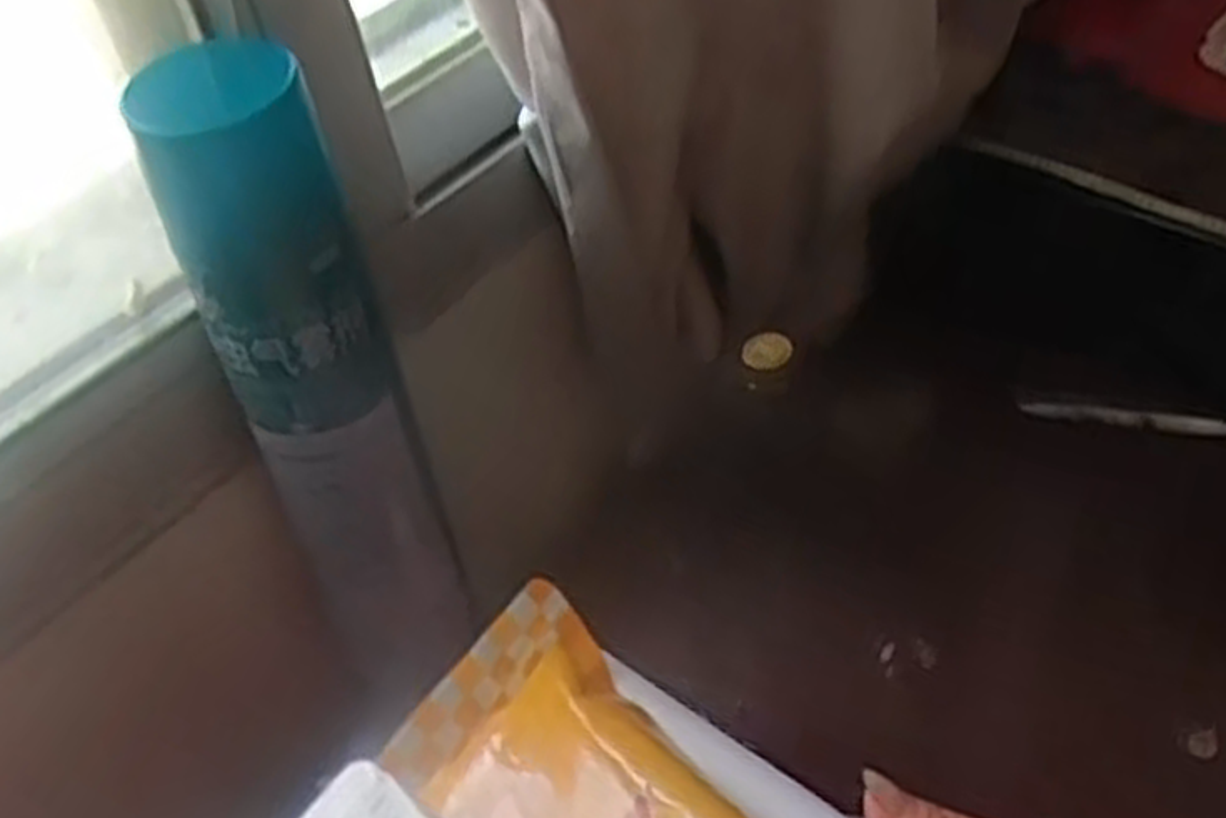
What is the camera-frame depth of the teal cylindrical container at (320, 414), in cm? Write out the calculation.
Edge pixels: (184, 44), (418, 699)
Physical size across the line of sight ≈ 28.6 cm
Apparent size = √((418 − 184)² + (699 − 44)²) = 696 px
Focal length ≈ 1290 px
Distance from the camera = focal length × physical size / apparent size = 1290 × 28.6 / 696 = 53.0 cm
